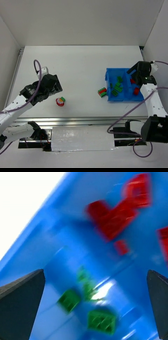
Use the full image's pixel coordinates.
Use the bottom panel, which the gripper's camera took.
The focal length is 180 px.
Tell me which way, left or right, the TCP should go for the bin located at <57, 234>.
left
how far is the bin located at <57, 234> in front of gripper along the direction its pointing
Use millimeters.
75 mm
